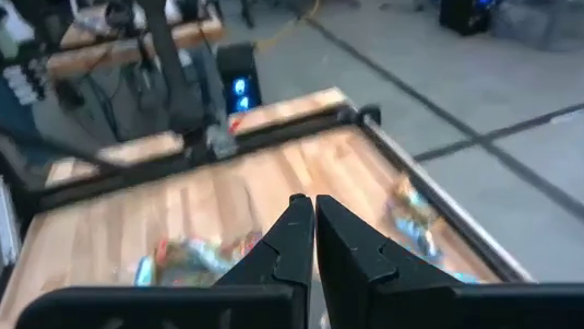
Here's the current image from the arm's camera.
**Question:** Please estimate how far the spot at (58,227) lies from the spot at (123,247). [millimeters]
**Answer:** ~170 mm

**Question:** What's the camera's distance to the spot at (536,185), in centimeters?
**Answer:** Estimated at 177.9 cm.

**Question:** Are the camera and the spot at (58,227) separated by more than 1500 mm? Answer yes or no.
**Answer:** No

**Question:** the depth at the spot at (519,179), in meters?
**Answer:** Approximately 1.818 m.

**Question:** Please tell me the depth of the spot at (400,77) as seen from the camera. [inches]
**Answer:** It's about 111.9 in away.

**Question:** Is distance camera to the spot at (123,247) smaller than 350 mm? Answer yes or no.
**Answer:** No

